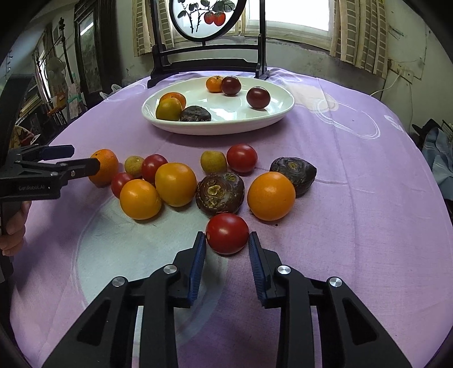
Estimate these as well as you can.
A grasp on the red tomato requires a jaw opening of about 1 inch.
When the brown fruit and the red tomato are compared by distance to the camera, the closer is the red tomato.
The depth of the plate is 7 inches.
